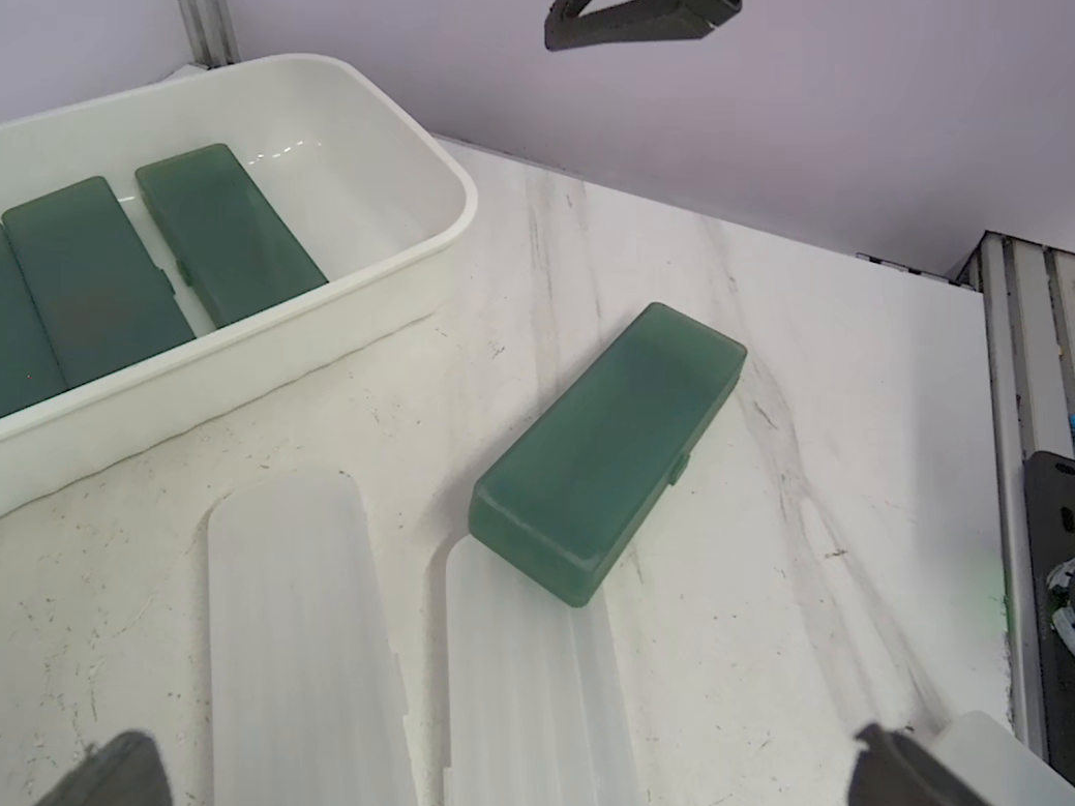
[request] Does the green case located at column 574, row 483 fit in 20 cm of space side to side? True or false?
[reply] true
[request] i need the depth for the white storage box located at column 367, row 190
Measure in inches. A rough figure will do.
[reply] I'd say 21 in.
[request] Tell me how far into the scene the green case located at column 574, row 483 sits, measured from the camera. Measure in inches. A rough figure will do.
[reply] The camera is 13 in from the green case located at column 574, row 483.
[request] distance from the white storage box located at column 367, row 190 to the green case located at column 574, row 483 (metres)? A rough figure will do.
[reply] Approximately 0.30 m.
